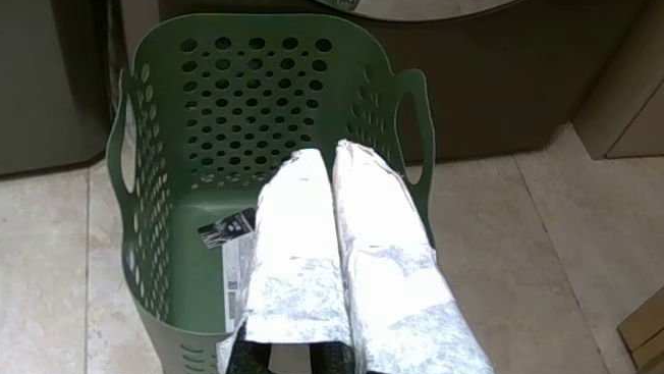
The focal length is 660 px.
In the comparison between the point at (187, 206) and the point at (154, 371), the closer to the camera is the point at (154, 371).
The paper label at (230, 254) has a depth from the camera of 906 millimetres.
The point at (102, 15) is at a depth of 789 millimetres.
